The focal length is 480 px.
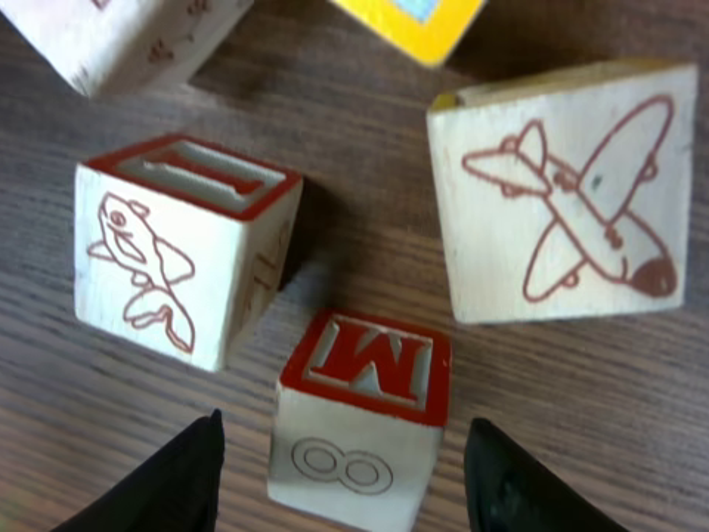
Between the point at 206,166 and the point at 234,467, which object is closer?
the point at 206,166

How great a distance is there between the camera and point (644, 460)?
0.357ft

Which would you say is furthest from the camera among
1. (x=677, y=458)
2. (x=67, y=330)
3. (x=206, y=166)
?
(x=67, y=330)

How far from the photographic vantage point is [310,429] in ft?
0.282

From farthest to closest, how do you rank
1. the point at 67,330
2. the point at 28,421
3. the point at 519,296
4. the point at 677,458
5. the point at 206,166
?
the point at 28,421
the point at 67,330
the point at 677,458
the point at 206,166
the point at 519,296

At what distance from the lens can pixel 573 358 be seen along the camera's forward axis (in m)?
0.102

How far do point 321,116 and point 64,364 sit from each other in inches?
4.16

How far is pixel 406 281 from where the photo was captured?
0.334 ft

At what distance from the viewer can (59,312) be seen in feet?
0.416

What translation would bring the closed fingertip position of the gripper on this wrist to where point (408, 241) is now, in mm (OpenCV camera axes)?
(13, -40, 3)

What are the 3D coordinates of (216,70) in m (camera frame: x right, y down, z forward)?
(-0.027, -0.038, 0.091)

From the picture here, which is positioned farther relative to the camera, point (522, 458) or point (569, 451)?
point (569, 451)

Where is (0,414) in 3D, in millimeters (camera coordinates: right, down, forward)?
(-115, 48, 152)

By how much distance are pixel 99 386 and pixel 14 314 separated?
0.031m

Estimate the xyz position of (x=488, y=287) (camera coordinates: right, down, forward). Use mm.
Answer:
(18, 3, 66)

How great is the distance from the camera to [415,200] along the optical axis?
0.308 ft

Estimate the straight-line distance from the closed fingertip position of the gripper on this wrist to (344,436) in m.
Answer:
0.011

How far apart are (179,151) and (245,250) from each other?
29 mm

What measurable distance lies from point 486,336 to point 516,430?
0.027 m

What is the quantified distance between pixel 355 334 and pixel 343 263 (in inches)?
0.60

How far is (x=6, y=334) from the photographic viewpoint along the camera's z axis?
135 mm

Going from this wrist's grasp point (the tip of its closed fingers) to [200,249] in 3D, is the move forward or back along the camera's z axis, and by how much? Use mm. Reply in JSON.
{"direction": "back", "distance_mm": 22}

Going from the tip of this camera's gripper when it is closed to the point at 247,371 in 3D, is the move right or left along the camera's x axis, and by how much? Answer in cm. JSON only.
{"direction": "left", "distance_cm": 2.5}

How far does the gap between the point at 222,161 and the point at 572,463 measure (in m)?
0.104

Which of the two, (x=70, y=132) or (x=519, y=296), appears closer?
(x=519, y=296)

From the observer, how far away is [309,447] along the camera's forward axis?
0.287 feet

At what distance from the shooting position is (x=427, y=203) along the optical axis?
0.308ft
